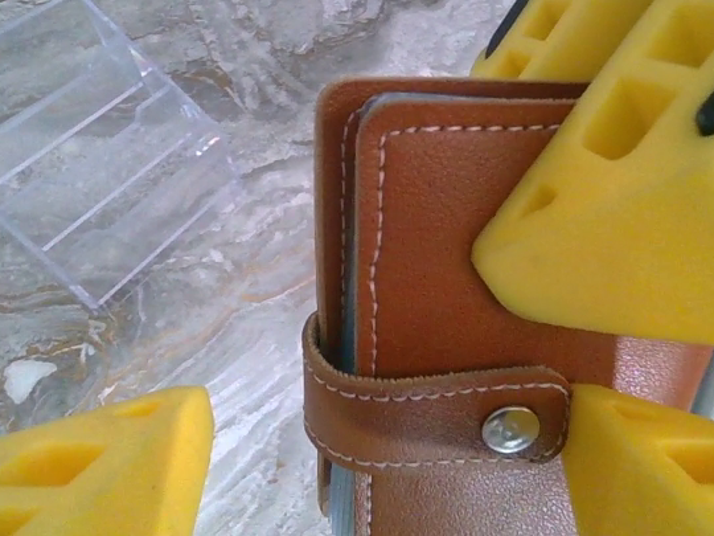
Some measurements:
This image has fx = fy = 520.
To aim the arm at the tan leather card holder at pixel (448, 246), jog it 0.9 centimeters to the right and 3.6 centimeters up.
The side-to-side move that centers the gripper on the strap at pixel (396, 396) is 0.2 centimeters to the right.
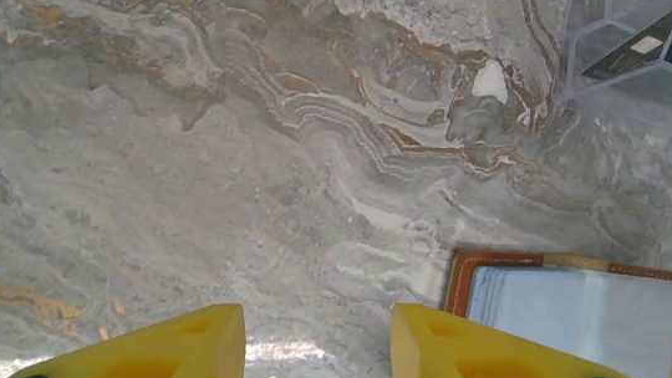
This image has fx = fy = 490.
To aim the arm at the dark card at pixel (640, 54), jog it 13.4 centimeters to the right and 2.0 centimeters up.
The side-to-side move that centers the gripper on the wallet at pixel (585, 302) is 13.5 centimeters to the right.
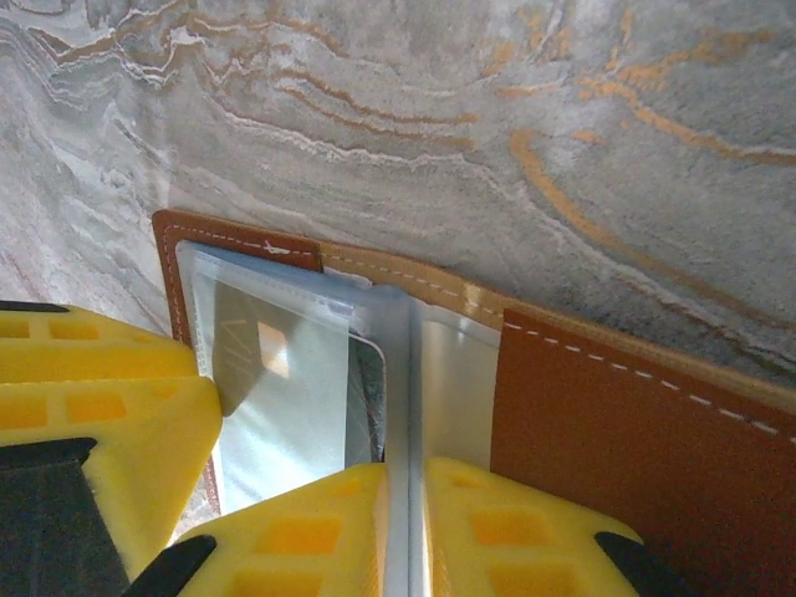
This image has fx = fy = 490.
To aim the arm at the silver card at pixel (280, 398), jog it 2.6 centimeters to the left and 1.1 centimeters up.
